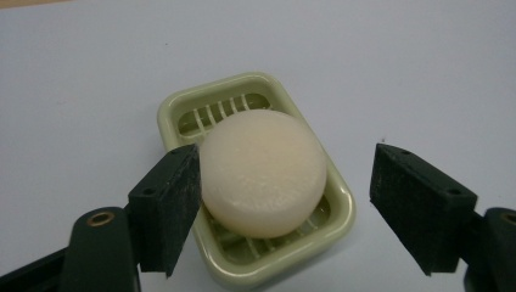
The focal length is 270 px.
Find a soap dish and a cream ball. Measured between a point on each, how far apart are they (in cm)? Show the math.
Soap dish: at (247, 252), depth: about 14.9 cm
Cream ball: at (262, 153), depth: about 13.1 cm
Offset across the image: about 5.7 cm
Depth offset = 14.9 - 13.1 = 1.8 cm
Straight-line distance = sqrt(offset across the image^2 + depth offset^2) = sqrt(5.7^2 + 1.8^2) = 6.0 cm
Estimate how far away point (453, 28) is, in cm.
28.0
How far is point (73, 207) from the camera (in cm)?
16.2
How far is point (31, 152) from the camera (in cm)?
17.9
